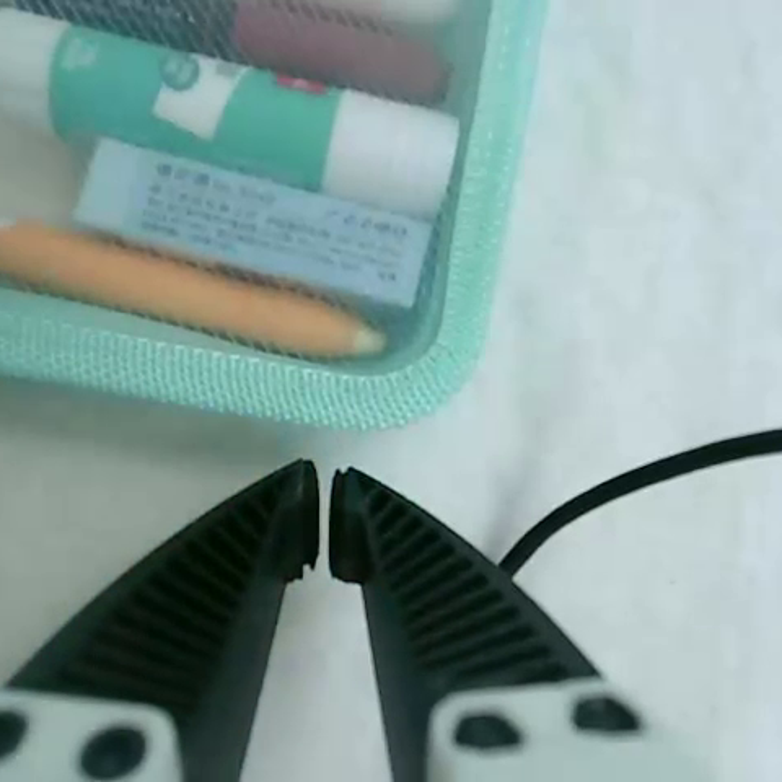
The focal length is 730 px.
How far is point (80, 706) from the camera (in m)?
0.075
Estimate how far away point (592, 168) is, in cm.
20.2
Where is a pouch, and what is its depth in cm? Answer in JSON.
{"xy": [160, 351], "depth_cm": 14.2}
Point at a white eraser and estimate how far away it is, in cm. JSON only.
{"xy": [258, 219], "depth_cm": 16.5}
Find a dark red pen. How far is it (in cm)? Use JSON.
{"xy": [339, 48], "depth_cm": 17.3}
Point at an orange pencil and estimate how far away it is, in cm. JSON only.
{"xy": [127, 285], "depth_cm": 15.7}
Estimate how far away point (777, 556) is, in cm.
19.4
